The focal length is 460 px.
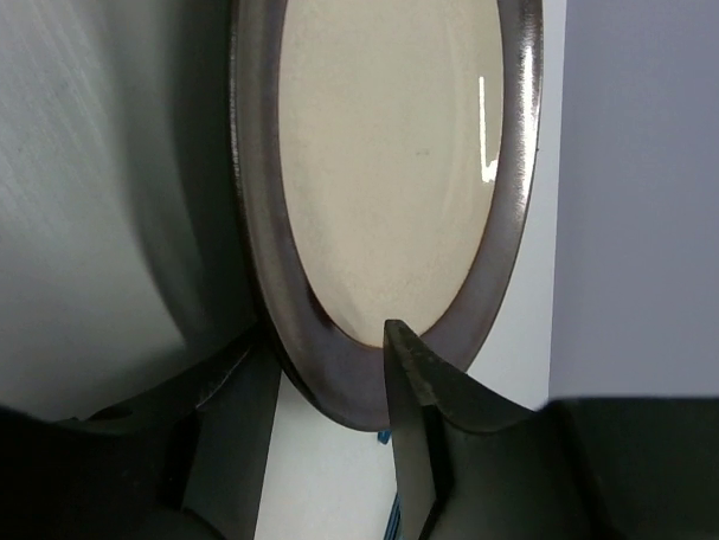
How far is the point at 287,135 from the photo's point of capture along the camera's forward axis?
131 mm

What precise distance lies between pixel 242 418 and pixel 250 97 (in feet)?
0.21

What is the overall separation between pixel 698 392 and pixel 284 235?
2.147ft

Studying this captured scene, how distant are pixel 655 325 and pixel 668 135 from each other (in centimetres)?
23.1

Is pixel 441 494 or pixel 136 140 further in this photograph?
pixel 136 140

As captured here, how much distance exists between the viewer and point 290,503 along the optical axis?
0.573ft

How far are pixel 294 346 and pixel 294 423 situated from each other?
67 millimetres

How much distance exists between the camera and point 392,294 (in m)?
0.19

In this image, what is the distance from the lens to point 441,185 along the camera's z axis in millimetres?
229

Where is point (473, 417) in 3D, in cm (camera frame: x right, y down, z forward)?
(1.8, 2.3, 7.3)

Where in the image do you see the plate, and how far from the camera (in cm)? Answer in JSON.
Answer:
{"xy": [390, 161], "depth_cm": 18.4}

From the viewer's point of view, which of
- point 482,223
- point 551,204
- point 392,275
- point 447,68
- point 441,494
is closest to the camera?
point 441,494

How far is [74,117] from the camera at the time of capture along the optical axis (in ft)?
0.30

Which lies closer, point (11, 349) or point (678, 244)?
point (11, 349)

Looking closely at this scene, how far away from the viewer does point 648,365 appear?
58.8 centimetres

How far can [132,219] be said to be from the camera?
0.343 ft

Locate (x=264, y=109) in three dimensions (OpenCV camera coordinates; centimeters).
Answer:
(-2.0, -3.4, 9.9)

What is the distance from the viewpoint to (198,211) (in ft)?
0.39
